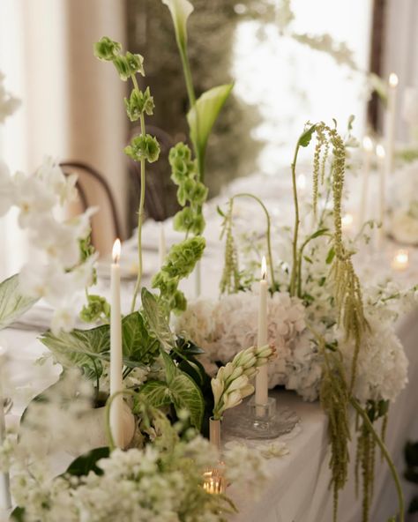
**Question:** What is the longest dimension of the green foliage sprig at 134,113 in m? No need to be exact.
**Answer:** Approx. 0.4 meters

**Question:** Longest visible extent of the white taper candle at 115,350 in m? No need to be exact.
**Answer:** Approx. 0.3 meters

